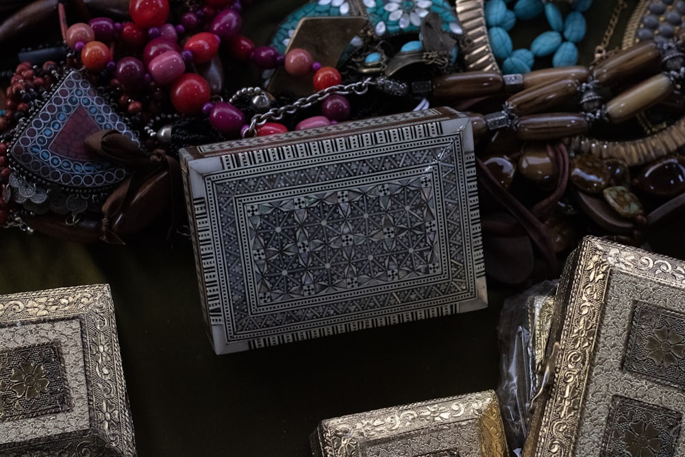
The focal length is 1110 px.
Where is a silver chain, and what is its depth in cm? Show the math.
Pixel: (307, 103)
Edge pixels: (242, 133), (377, 80)
Span in the image = √((377 − 242)² + (133 − 80)²) = 145 px
Actual span ≈ 7.1 cm
Distance = focal length × actual span ÷ span in the image = 1110 × 7.1 ÷ 145 = 54.4 cm
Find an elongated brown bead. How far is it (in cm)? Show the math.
Pixel: (468, 84)
Edge pixels: (433, 88), (503, 81)
Span in the image = √((503 − 433)² + (88 − 81)²) = 70 px
Actual span ≈ 3.5 cm
Distance = focal length × actual span ÷ span in the image = 1110 × 3.5 ÷ 70 = 55.5 cm
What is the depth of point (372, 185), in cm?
51.4
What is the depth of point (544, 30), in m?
0.586
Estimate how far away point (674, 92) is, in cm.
56.9
